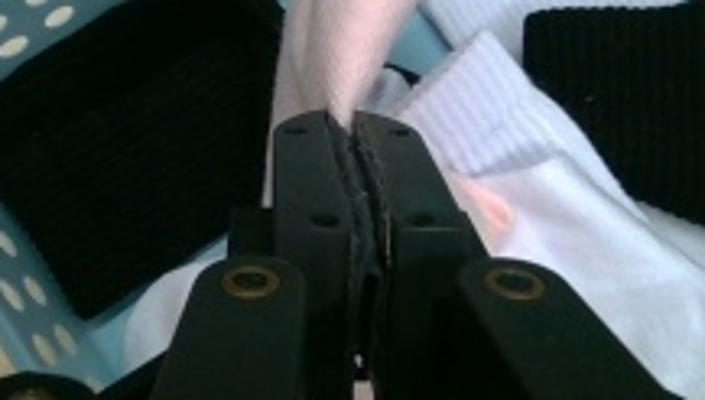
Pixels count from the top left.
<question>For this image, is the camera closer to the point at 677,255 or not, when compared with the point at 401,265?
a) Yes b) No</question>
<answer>b</answer>
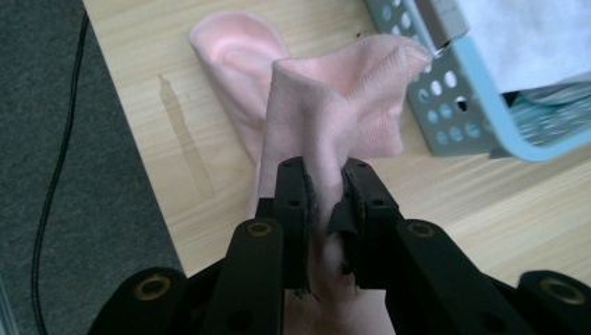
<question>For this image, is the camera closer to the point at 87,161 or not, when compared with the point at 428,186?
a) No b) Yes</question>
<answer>a</answer>
